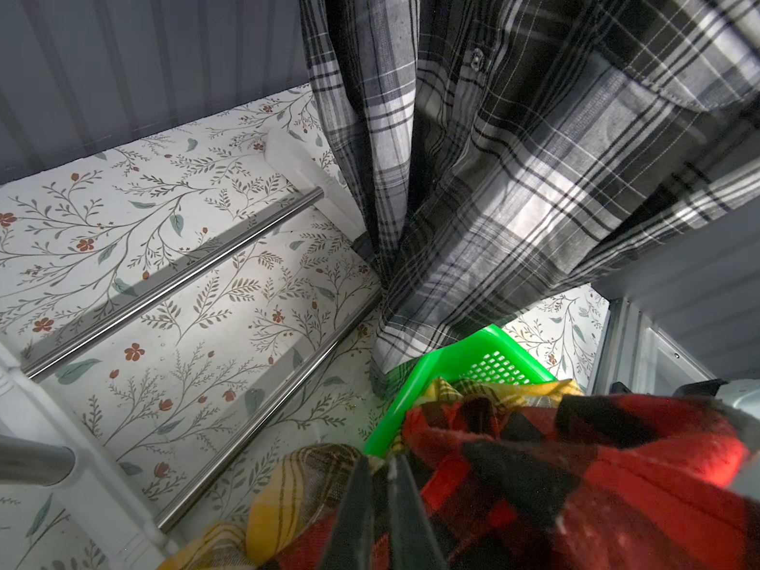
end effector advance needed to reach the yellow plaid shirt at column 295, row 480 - 8.1 cm
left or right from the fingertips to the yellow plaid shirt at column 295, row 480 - left
